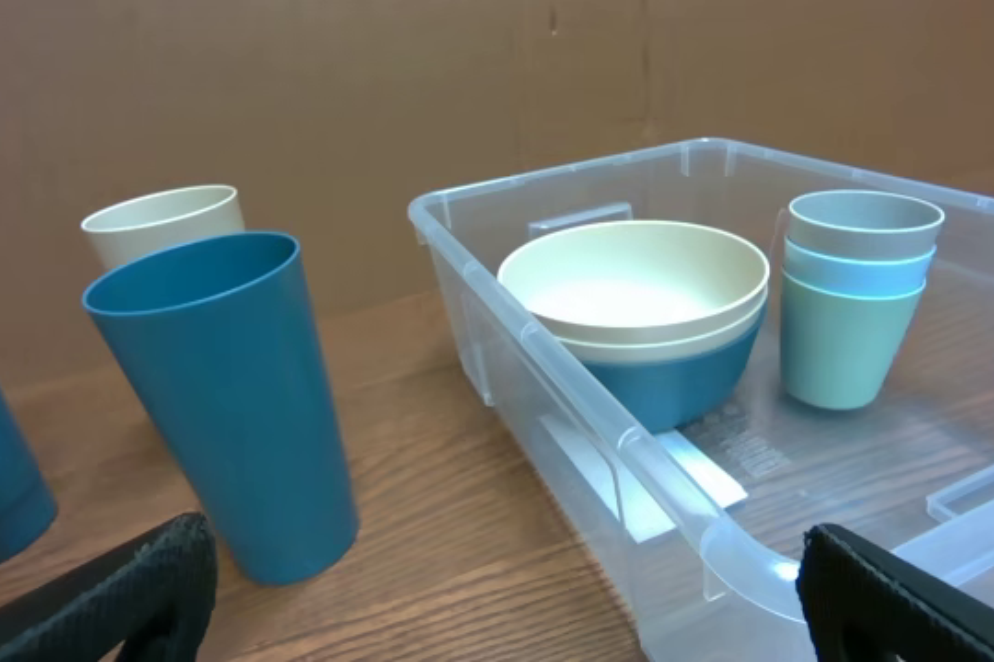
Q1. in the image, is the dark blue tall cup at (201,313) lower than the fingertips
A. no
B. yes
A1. A

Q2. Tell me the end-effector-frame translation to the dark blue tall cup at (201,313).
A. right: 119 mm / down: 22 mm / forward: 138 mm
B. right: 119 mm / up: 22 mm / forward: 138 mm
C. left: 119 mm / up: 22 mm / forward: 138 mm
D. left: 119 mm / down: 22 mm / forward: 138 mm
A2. D

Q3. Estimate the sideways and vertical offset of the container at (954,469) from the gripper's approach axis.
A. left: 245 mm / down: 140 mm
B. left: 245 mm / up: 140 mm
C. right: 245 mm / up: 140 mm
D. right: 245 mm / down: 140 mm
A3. D

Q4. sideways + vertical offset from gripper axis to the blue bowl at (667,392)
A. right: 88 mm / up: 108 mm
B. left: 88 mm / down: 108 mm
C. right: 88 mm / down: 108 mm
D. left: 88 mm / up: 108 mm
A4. C

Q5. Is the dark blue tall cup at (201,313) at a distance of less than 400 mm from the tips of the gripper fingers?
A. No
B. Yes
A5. B

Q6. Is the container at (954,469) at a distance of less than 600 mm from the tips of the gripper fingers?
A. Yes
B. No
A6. A

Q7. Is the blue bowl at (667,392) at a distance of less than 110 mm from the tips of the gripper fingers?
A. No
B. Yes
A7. A

